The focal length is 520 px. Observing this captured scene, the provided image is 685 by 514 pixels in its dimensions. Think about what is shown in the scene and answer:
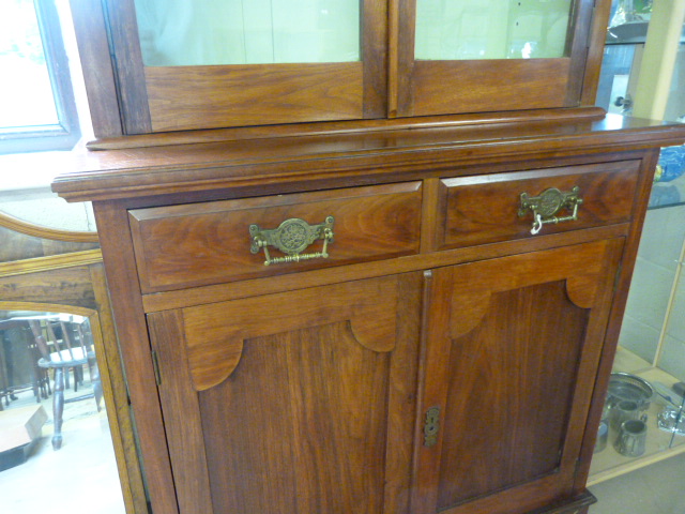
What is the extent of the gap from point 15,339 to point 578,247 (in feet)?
2.85

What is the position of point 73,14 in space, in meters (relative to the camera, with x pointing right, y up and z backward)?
(-0.28, 0.25, -0.53)

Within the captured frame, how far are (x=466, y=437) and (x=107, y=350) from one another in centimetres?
57

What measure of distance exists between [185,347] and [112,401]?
30cm

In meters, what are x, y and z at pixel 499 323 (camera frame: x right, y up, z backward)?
(0.23, -0.10, -0.76)

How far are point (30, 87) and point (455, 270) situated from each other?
79cm

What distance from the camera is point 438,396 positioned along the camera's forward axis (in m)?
0.76

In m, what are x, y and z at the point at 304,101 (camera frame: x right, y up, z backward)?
(-0.05, 0.20, -0.66)

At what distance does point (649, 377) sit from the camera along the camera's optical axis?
1.45m

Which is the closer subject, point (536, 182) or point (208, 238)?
point (208, 238)

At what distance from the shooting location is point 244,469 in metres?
0.68

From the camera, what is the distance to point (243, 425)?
2.16 ft

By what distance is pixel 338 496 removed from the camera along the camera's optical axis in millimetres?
754

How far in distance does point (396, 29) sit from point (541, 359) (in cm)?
54

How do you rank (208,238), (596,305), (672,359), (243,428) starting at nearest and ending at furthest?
(208,238) → (243,428) → (596,305) → (672,359)

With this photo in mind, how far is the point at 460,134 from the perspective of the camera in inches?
26.4

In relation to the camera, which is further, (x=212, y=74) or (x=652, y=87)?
(x=652, y=87)

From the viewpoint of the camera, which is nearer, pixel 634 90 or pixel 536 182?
pixel 536 182

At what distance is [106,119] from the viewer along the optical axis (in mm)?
579

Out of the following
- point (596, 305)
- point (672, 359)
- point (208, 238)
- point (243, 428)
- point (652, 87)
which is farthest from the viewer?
point (672, 359)

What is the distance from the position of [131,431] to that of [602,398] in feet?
2.62

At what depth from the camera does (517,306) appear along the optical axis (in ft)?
2.51

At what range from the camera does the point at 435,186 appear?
64 centimetres
